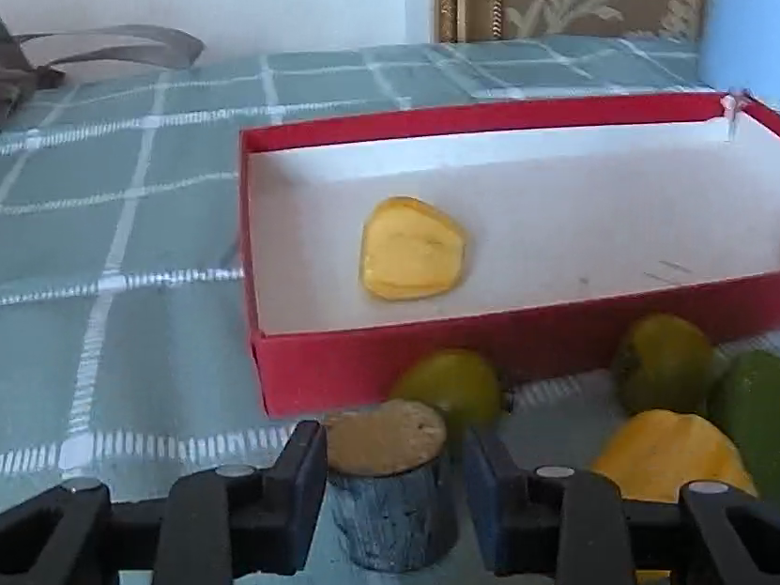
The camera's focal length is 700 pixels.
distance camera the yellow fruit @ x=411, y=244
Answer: 27.7 cm
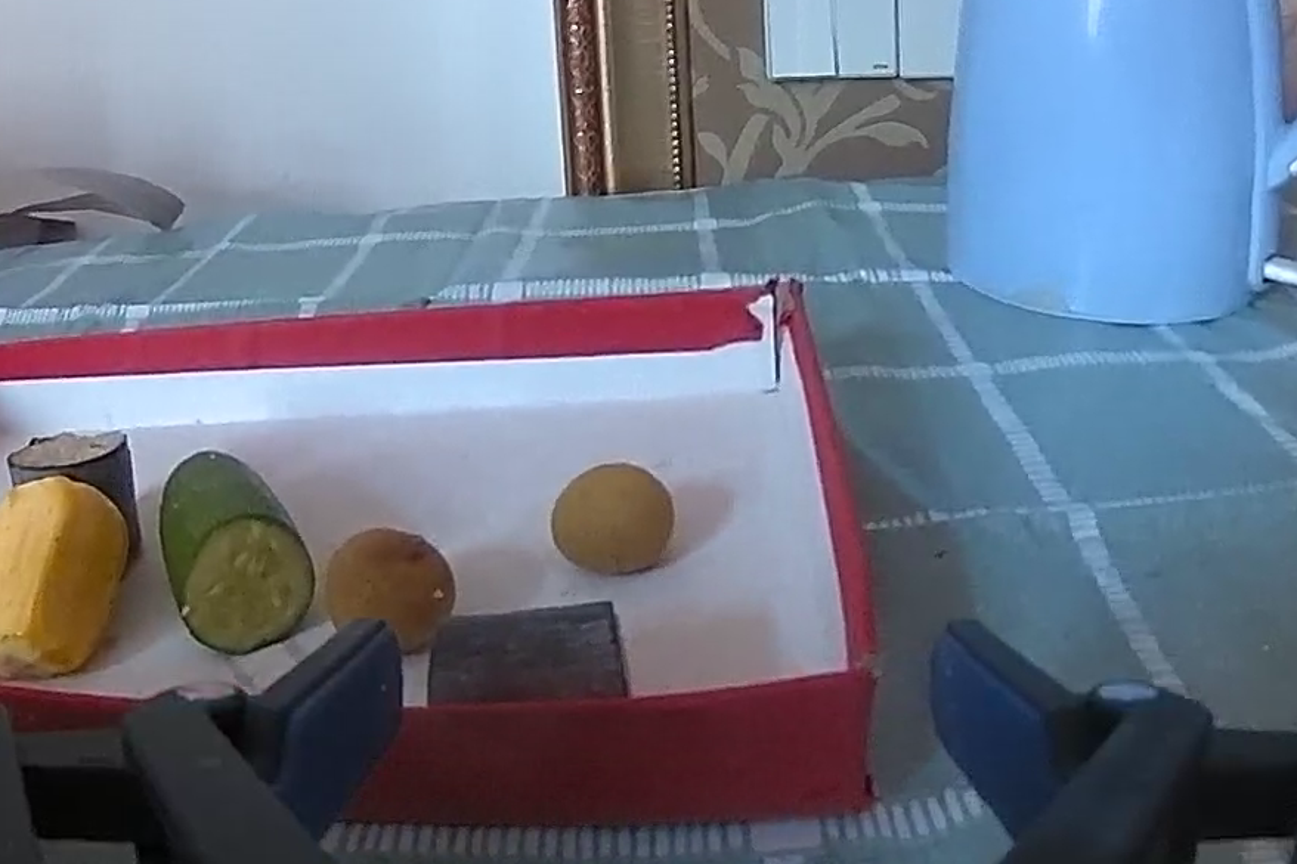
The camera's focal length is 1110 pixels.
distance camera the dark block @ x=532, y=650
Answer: 19.2 cm
